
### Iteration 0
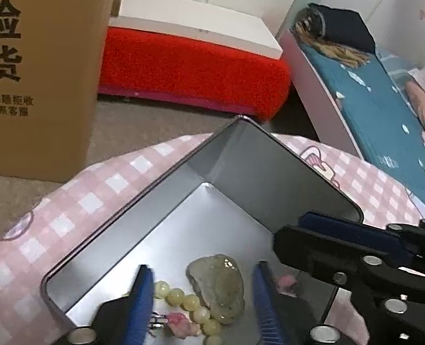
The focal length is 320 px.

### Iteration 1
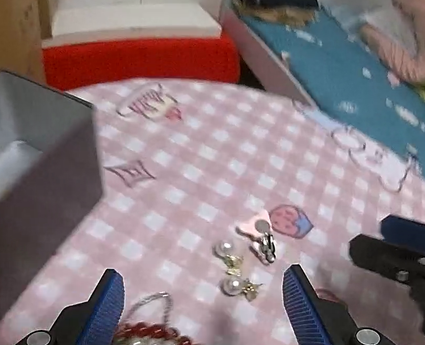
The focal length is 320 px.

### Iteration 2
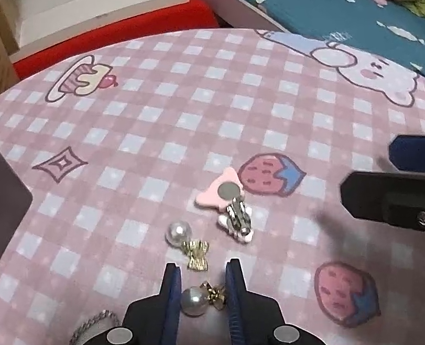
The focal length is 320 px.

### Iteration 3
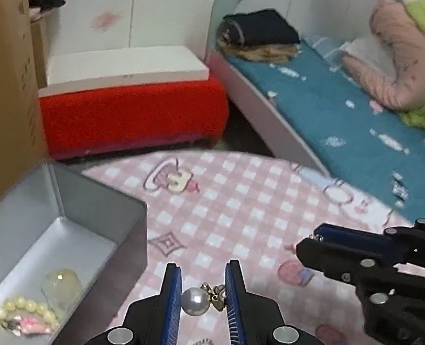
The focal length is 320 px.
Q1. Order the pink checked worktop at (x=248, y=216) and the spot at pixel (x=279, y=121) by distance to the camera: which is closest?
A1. the pink checked worktop at (x=248, y=216)

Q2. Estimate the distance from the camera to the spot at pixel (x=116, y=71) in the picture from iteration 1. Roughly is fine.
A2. around 1120 millimetres

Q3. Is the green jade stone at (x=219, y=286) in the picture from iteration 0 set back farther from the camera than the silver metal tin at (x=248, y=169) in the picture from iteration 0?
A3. no

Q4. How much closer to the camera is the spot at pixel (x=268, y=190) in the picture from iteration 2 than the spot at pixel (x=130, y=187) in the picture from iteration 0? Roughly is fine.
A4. 59 millimetres

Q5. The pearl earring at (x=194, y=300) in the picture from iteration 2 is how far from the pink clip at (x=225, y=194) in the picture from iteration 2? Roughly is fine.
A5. around 51 millimetres

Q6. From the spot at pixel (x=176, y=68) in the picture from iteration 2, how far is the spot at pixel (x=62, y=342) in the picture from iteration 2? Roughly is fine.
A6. around 179 millimetres

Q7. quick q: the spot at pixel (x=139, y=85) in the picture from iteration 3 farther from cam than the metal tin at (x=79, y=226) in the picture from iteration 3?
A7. yes

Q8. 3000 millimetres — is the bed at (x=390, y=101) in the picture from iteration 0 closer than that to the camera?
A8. yes

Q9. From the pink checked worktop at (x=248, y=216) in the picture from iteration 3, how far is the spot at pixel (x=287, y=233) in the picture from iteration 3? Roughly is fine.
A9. around 40 millimetres

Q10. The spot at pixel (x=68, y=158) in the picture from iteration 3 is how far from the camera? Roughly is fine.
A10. around 1282 millimetres

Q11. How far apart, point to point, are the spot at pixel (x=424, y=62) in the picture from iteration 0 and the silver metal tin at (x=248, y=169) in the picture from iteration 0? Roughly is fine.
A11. around 2053 millimetres

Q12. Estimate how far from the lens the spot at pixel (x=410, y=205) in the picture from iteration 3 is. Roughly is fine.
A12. around 816 millimetres

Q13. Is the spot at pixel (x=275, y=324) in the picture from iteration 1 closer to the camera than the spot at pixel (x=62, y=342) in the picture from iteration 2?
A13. no

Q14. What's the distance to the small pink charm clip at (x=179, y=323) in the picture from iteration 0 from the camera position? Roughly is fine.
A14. around 158 millimetres

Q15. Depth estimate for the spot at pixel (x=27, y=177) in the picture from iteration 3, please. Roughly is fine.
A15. around 204 millimetres

